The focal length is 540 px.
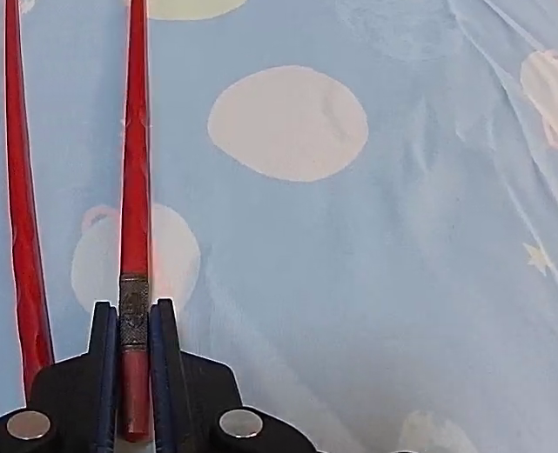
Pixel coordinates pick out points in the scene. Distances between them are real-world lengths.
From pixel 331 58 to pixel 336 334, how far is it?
0.311 ft

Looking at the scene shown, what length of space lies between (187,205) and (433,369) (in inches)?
3.13

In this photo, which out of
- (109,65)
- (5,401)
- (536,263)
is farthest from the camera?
(109,65)

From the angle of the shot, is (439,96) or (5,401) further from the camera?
(439,96)

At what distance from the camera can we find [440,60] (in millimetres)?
183

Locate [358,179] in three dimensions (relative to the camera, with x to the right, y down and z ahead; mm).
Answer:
(23, -13, 156)

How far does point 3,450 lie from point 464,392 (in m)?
0.107

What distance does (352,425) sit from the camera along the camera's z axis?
0.122m

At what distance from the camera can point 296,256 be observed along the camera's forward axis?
143mm

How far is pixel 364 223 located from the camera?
0.149 m

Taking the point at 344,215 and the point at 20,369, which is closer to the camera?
the point at 20,369

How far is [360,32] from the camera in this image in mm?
187

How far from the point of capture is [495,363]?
0.132 m

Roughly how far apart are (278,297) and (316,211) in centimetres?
2.7

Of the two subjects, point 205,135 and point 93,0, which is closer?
point 205,135

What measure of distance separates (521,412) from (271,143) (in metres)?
0.105

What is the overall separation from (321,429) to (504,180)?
9.3 cm

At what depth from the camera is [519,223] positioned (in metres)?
0.153

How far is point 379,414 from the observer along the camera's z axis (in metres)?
0.124

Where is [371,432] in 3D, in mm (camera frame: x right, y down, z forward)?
(24, 48, 122)

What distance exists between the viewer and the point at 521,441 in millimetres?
122

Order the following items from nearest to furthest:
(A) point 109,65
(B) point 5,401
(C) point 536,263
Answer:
(B) point 5,401, (C) point 536,263, (A) point 109,65

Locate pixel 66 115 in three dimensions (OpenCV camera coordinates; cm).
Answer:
(-6.7, -3.6, 16.0)
